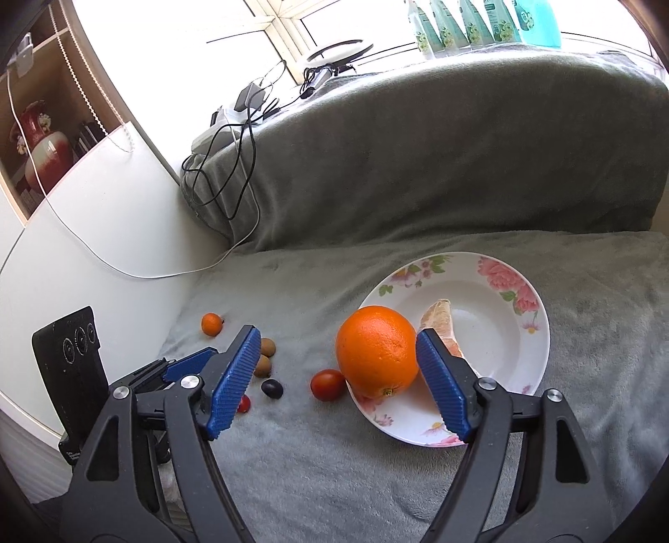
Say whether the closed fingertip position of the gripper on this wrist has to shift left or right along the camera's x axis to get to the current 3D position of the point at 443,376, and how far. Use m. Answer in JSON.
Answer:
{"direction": "right", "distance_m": 0.037}

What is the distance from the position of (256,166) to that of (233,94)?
404 mm

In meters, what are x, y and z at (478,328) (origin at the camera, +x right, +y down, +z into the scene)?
(0.127, 0.058, 0.200)

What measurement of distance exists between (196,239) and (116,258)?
192 mm

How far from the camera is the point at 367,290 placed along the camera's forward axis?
0.29 meters

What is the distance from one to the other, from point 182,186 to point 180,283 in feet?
0.67

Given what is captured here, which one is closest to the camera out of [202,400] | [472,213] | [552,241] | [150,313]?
[202,400]

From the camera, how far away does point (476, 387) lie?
0.07 m

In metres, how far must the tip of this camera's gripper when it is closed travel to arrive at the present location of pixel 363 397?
0.09

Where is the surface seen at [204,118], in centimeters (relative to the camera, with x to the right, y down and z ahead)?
(-31.7, -34.9, 48.8)

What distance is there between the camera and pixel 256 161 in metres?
0.34

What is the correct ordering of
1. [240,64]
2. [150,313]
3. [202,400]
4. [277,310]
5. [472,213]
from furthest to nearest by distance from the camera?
[240,64], [150,313], [277,310], [472,213], [202,400]

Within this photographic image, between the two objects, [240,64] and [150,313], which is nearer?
[150,313]

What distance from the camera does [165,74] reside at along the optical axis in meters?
0.37

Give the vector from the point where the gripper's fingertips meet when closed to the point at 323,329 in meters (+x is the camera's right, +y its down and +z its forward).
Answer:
(-0.016, 0.038, 0.156)

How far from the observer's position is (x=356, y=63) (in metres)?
0.66

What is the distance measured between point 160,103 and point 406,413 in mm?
679

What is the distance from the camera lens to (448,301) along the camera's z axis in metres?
0.21

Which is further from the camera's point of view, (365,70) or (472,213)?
(365,70)

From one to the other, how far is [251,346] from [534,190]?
302 mm

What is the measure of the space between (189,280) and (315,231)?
30.9cm

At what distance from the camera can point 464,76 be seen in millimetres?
168

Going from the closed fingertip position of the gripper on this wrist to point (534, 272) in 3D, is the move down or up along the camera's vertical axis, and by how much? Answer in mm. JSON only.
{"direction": "up", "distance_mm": 28}

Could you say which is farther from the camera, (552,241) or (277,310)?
(277,310)

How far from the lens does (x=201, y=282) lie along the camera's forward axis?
1.646ft

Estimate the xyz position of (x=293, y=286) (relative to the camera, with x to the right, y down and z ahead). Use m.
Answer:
(-0.060, 0.032, 0.358)

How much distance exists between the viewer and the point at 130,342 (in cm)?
36.5
